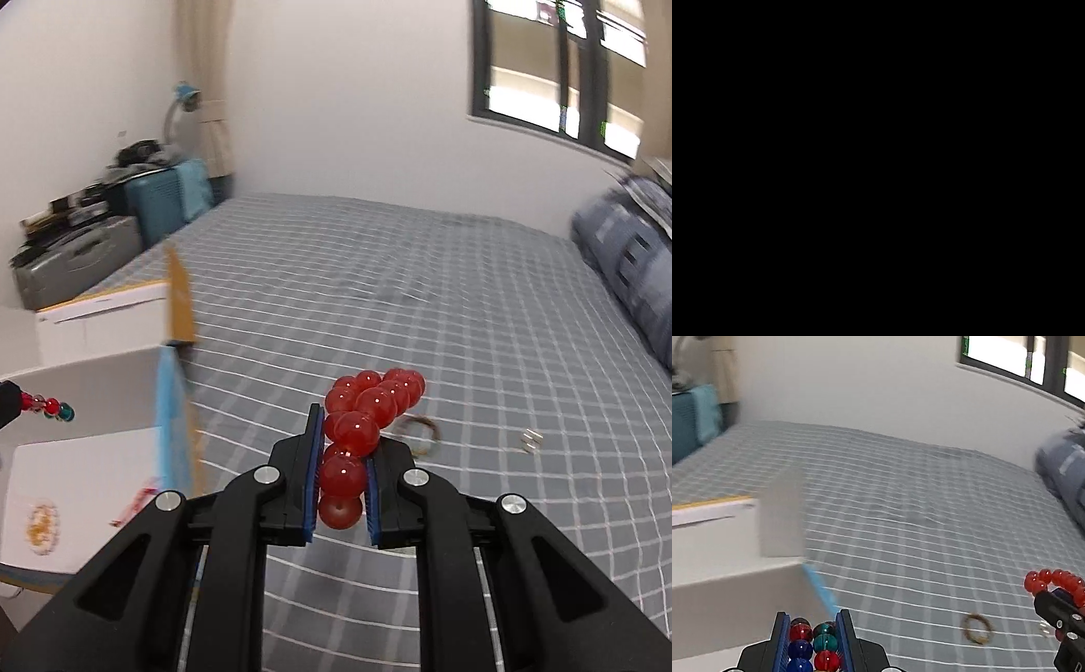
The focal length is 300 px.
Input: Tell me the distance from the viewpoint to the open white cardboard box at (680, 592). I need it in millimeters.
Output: 236 mm
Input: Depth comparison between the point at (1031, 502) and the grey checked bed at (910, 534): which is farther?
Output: the point at (1031, 502)
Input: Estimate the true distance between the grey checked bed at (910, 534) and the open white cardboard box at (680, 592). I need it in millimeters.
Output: 521 mm
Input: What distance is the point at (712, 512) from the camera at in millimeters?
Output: 459 mm
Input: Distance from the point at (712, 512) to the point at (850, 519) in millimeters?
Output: 328 mm
